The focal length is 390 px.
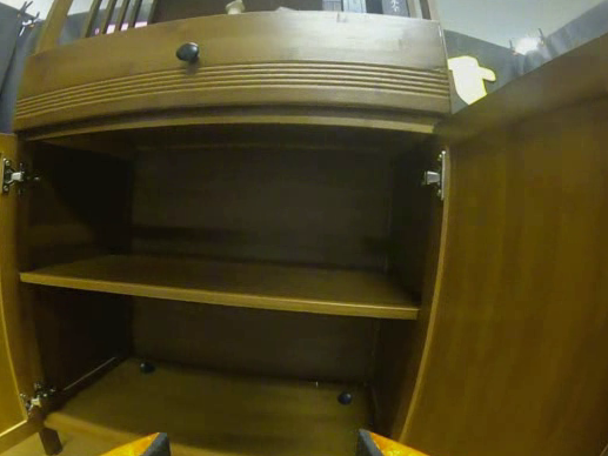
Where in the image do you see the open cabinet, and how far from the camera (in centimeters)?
[238, 85], 36.5 centimeters

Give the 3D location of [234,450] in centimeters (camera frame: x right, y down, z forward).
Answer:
(-8.7, 33.6, 41.4)

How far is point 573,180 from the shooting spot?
0.508 ft

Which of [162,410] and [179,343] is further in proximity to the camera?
[179,343]

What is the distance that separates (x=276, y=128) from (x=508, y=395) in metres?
0.370

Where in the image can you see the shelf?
(226,282)

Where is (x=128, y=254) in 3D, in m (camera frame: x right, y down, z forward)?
(-0.349, 0.053, 0.694)

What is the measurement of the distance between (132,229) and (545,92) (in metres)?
0.723

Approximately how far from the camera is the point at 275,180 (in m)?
0.685

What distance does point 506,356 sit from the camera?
7.90 inches

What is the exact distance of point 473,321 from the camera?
0.842ft

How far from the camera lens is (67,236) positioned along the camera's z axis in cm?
50.6

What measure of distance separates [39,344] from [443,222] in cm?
55.2

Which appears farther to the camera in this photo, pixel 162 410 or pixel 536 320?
pixel 162 410

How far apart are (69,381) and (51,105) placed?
487 millimetres

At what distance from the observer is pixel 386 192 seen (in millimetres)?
674

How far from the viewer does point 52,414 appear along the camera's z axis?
0.407 meters

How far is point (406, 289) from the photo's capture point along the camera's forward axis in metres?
0.470

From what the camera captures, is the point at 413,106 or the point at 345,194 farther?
the point at 345,194
